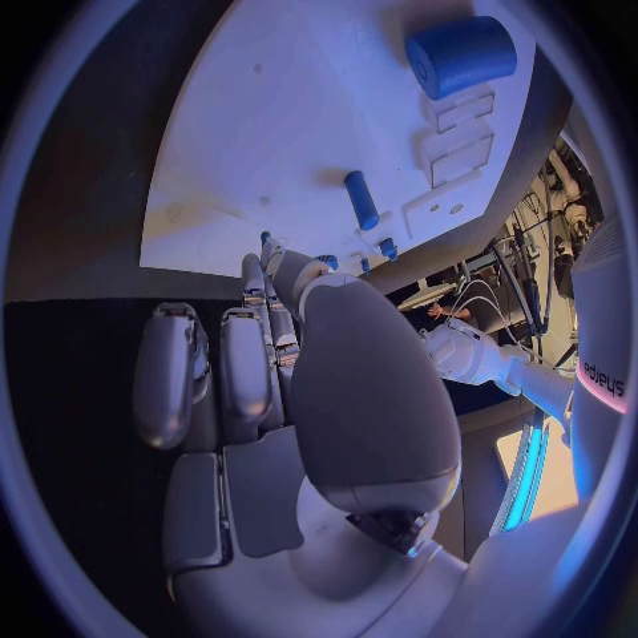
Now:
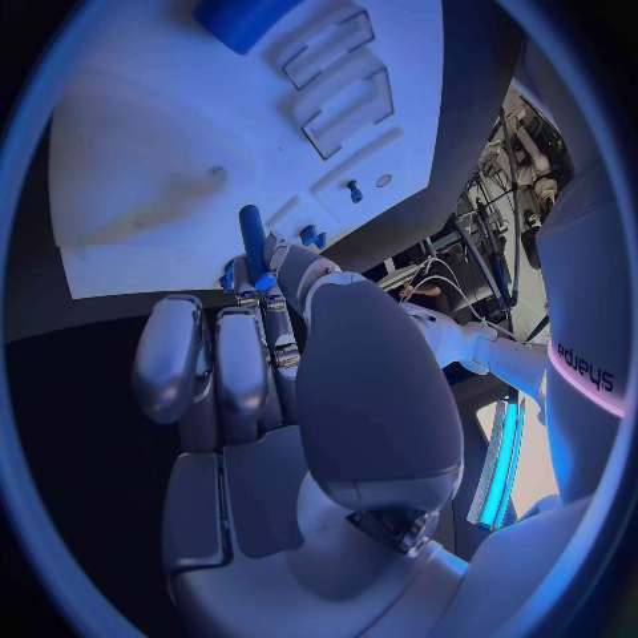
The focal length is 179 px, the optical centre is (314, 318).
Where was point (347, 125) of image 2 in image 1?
[455, 166]
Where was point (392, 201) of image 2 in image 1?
[454, 225]
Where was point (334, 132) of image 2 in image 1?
[447, 170]
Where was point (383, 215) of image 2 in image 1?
[441, 236]
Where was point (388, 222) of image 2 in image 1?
[443, 242]
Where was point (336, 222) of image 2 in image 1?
[408, 238]
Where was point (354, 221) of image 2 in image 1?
[420, 238]
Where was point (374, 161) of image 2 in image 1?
[456, 193]
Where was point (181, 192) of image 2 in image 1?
[311, 181]
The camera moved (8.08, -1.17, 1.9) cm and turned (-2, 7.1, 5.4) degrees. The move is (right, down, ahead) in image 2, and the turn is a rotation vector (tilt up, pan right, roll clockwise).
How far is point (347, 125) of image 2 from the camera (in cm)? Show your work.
Match in image 1: (455, 166)
Lens distortion: too large to triangulate
Depth: about 10.4 cm
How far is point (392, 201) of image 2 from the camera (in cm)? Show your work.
Match in image 1: (454, 225)
Lens distortion: too large to triangulate
Depth: about 26.4 cm
